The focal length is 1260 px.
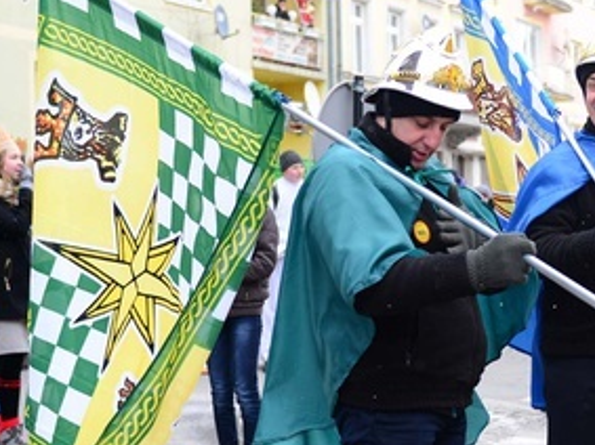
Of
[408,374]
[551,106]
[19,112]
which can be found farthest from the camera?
[19,112]

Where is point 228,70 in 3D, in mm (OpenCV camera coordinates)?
(-208, -465, 3961)

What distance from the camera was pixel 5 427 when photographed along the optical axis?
8056 mm

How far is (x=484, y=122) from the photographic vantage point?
17.7 ft

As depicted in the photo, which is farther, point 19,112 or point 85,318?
point 19,112

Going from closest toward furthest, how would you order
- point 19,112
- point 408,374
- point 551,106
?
point 408,374 → point 551,106 → point 19,112

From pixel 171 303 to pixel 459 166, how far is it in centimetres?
3704

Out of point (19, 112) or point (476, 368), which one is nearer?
point (476, 368)

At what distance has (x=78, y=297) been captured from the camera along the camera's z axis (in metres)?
3.83

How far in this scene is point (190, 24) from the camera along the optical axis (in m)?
26.1

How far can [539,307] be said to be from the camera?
453 centimetres

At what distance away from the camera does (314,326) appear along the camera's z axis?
3.72 m

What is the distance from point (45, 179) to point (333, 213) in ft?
2.99

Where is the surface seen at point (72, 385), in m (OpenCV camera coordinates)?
(-0.66, 0.48, 3.80)

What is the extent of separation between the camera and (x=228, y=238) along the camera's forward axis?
399cm

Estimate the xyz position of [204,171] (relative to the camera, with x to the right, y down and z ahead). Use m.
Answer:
(-0.28, -0.16, 3.99)

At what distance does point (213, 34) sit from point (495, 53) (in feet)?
71.1

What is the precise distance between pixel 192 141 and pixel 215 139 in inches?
2.9

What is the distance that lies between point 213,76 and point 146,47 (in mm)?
218

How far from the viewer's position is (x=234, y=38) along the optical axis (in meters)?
27.2

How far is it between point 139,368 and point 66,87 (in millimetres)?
865

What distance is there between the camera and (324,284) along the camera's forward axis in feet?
12.1

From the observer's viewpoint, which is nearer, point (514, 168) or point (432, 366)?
point (432, 366)
